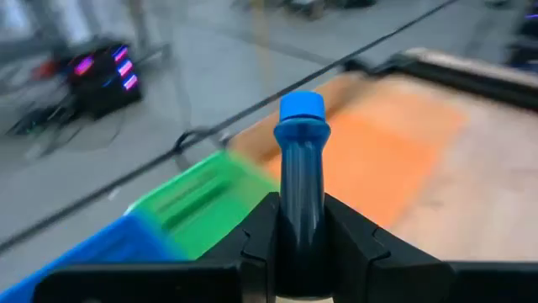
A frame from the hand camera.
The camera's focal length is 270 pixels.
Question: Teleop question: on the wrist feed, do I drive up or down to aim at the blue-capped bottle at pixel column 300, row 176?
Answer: up

